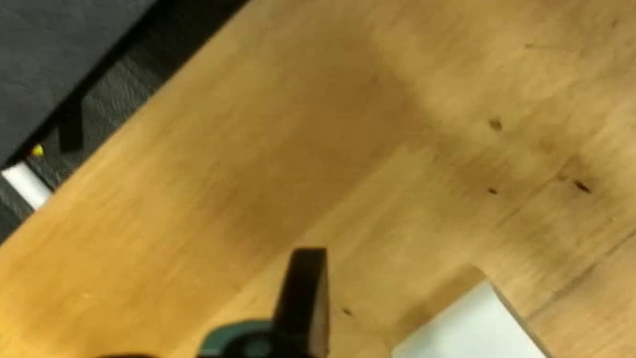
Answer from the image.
- How far is pixel x=316, y=158 to pixel x=1, y=155?
[1] 10.4 centimetres
[2] 6.4 centimetres
[3] 2.4 centimetres
[4] 4.0 centimetres
- [1]
- What's the range from the camera to pixel x=588, y=134?
[1] 48.9 centimetres
[2] 22.4 centimetres
[3] 10.3 centimetres
[4] 4.7 centimetres
- [2]
- I need the depth offset of pixel x=20, y=299 relative to pixel x=475, y=316, please.
[1] 8.7 centimetres
[2] 4.2 centimetres
- [2]
